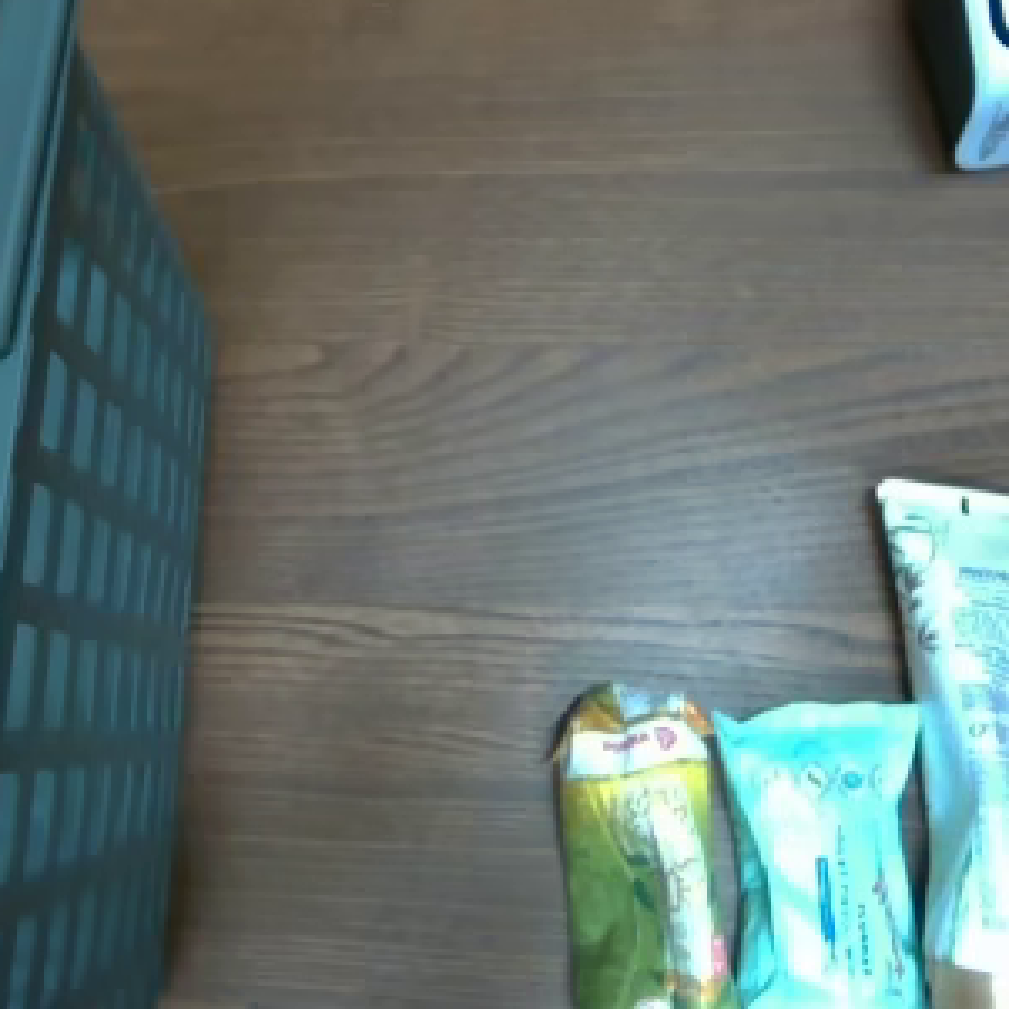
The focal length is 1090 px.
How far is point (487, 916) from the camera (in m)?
0.446
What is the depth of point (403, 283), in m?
0.526
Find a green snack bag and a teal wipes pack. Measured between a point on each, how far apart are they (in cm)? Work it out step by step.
Green snack bag: at (631, 749), depth ≈ 42.1 cm
Teal wipes pack: at (819, 759), depth ≈ 42.8 cm
Difference across the image ≈ 7.6 cm
Depth difference = 42.8 - 42.1 = 0.7 cm
Straight-line distance = √(difference across the image² + depth difference²) = √(7.6² + 0.7²) = 7.6 cm
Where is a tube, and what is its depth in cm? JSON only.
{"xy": [967, 534], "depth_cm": 45.3}
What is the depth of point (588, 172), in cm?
53.6
